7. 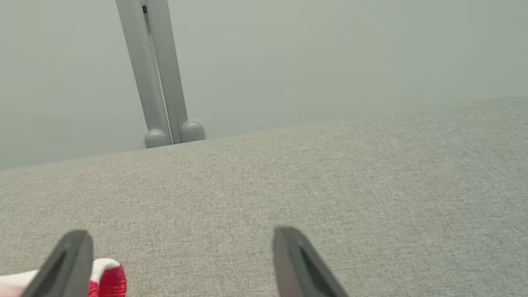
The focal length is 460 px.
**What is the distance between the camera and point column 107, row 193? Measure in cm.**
About 35.7 centimeters.

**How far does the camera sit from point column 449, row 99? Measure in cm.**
Its depth is about 80.2 centimeters.

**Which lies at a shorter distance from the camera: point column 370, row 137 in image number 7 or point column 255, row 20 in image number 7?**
Point column 370, row 137 in image number 7 is nearer.

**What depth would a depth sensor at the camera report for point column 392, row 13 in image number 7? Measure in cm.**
Its depth is about 72.8 centimeters.

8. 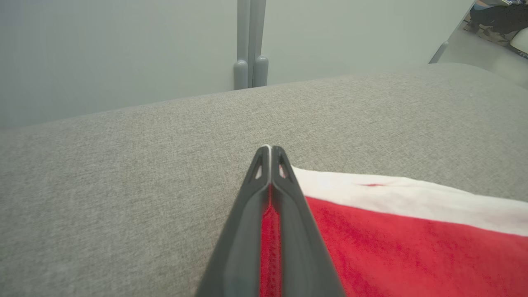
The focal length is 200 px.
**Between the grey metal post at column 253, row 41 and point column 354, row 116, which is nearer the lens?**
Point column 354, row 116 is nearer.

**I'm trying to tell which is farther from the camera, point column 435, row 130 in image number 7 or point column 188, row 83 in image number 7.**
That's point column 188, row 83 in image number 7.

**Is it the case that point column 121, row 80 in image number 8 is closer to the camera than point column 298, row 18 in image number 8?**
Yes

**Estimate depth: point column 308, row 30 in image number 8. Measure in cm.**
Maybe 52.0 centimeters.

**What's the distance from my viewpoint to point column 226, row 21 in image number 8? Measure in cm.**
Close to 41.0 centimeters.

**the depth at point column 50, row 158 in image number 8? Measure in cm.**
I'd estimate 12.3 centimeters.

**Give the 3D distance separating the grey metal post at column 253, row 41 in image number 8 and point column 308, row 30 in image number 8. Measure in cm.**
Looks like 15.9 centimeters.

